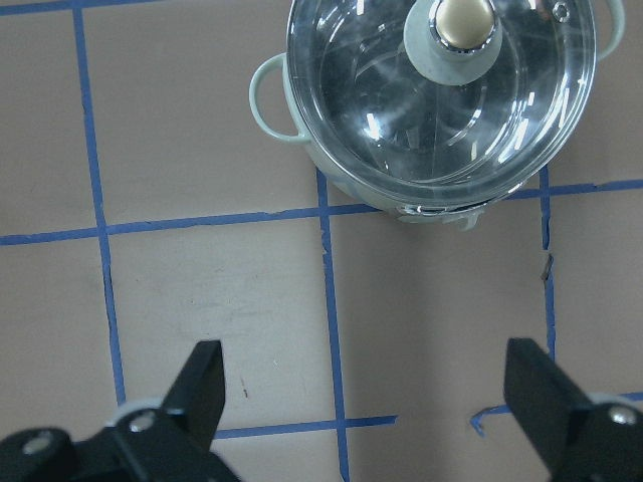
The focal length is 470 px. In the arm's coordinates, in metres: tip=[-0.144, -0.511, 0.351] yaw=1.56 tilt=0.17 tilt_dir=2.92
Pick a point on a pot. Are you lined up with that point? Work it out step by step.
Pot: at (442, 100)
Going straight down, the gripper lands at: (337, 262)
Error right in the picture ≈ 0.102 m
Error up in the picture ≈ 0.160 m
Picture right, in the arm's axes = (cos(yaw), sin(yaw)) = (cos(1.56), sin(1.56)) = (0.011, 1.000)
Picture up, in the arm's axes = (-sin(yaw), cos(yaw)) = (-1.000, 0.011)
Move = error right × picture right + error up × picture up = 0.102 × (0.011, 1.000) + 0.160 × (-1.000, 0.011) = (-0.159, 0.104) m
New position = tip + move = (-0.144, -0.511) + (-0.159, 0.104) = (-0.303, -0.407) m
Distance to move = √((-0.159)² + 0.104²) = 0.190 m
Lined up (within 0.02 m)? 0.190 ≥ 0.02, so no
